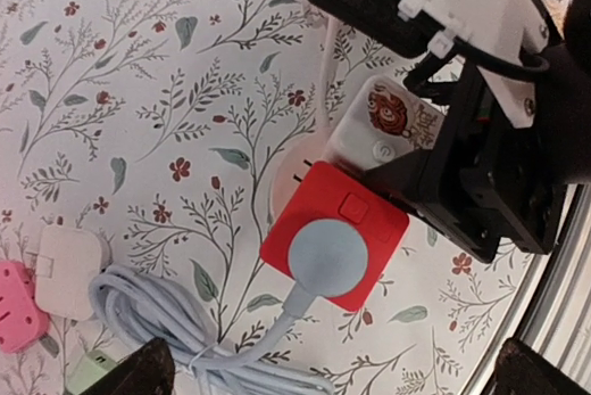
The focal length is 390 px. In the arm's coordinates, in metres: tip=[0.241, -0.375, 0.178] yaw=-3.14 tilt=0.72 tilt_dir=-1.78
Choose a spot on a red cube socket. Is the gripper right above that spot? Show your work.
Red cube socket: at (329, 195)
Where the gripper would land: (301, 325)
Offset right in the image ≈ 0.012 m
Offset up in the image ≈ 0.064 m
Image right, in the arm's axes = (cos(yaw), sin(yaw)) = (cos(-3.14), sin(-3.14)) = (-1.000, -0.002)
Image up, in the arm's axes = (-sin(yaw), cos(yaw)) = (0.002, -1.000)
Move = offset right · image right + offset up · image up = 0.012 · (-1.000, -0.002) + 0.064 · (0.002, -1.000) = (-0.012, -0.064) m
Goal = tip + move = (0.241, -0.375) + (-0.012, -0.064) = (0.229, -0.439) m
Length of the move = √((-0.012)² + (-0.064)²) = 0.065 m
Lined up (within 0.02 m)? 0.065 ≥ 0.02, so no
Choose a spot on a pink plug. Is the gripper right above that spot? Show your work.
Pink plug: at (15, 320)
Where the gripper would land: (301, 325)
Offset right in the image ≈ -0.208 m
Offset up in the image ≈ -0.031 m
Image right, in the arm's axes = (cos(yaw), sin(yaw)) = (cos(-3.14), sin(-3.14)) = (-1.000, -0.002)
Image up, in the arm's axes = (-sin(yaw), cos(yaw)) = (0.002, -1.000)
Move = offset right · image right + offset up · image up = -0.208 · (-1.000, -0.002) + (-0.031) · (0.002, -1.000) = (0.208, 0.031) m
Goal = tip + move = (0.241, -0.375) + (0.208, 0.031) = (0.449, -0.344) m
Length of the move = √(0.208² + 0.031²) = 0.210 m
Lined up (within 0.02 m)? 0.210 ≥ 0.02, so no
